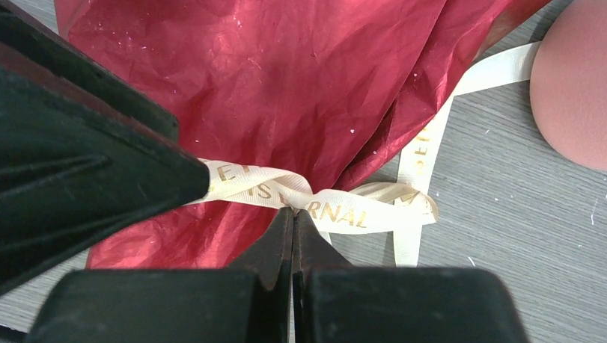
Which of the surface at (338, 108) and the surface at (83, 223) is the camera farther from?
The surface at (338, 108).
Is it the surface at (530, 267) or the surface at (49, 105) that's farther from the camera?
The surface at (530, 267).
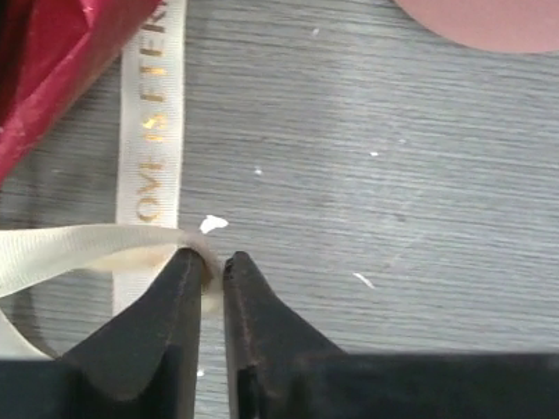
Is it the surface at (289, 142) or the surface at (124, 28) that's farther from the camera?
The surface at (289, 142).
